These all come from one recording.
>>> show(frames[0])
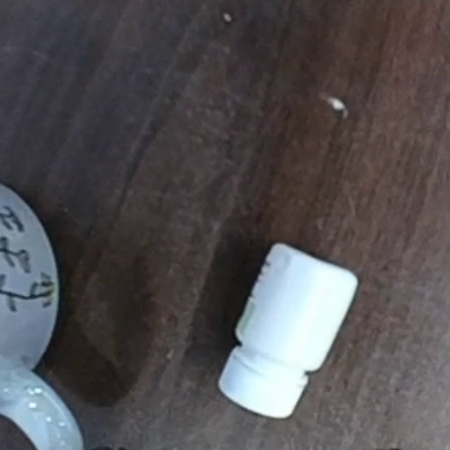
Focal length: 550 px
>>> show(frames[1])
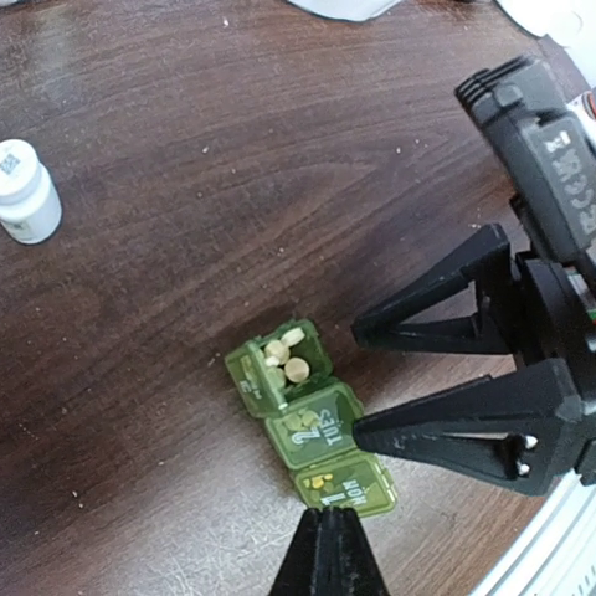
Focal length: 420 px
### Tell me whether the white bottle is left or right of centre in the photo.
left

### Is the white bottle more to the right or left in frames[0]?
right

